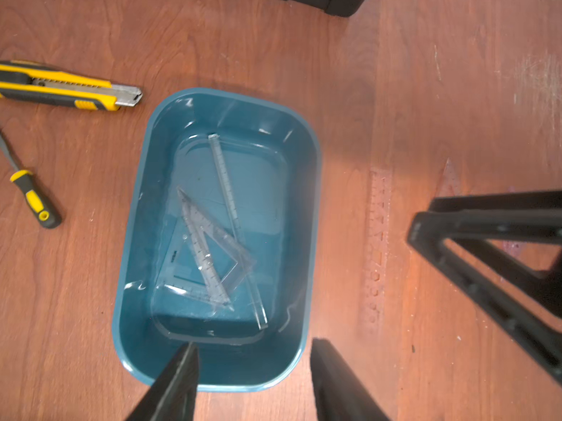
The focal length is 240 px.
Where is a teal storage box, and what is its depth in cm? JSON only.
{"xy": [270, 148], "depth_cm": 29.7}
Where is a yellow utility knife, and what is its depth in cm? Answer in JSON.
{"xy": [24, 80], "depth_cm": 24.3}
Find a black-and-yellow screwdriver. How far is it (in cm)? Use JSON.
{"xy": [48, 216], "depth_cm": 23.9}
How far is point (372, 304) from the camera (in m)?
0.301
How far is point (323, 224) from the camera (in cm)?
30.1
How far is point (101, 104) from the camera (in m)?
0.260
